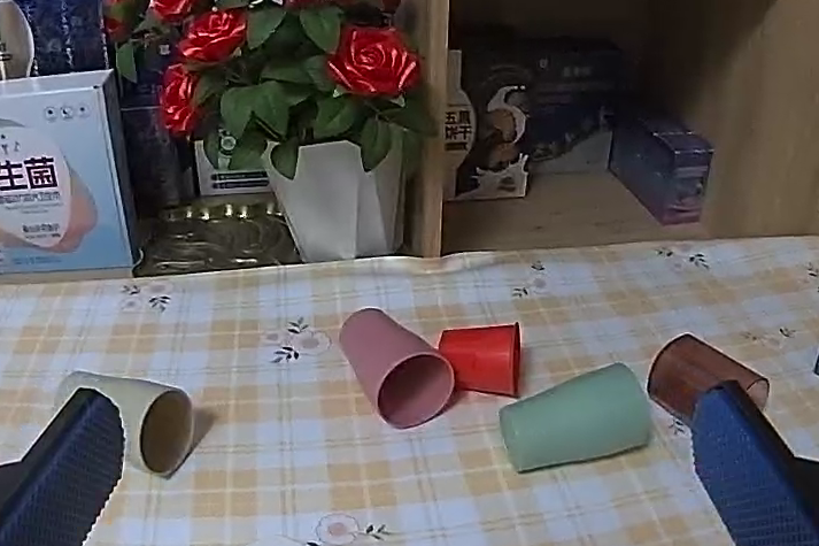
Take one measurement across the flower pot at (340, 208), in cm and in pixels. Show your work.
Real span ≈ 13.5 cm
Edges: (280, 206), (401, 194)
Span in pixels = √((401 - 280)² + (206 - 194)²) = 122 px
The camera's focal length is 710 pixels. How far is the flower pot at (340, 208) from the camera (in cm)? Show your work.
Distance from the camera = focal length · real span / span in pixels = 710 · 13.5 / 122 = 78.6 cm
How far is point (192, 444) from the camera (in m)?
0.54
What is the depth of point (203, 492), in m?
0.49
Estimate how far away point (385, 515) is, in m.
0.48
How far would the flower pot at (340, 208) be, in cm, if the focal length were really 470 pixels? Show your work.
Distance from the camera = focal length · real span / span in pixels = 470 · 13.5 / 122 = 52.0 cm
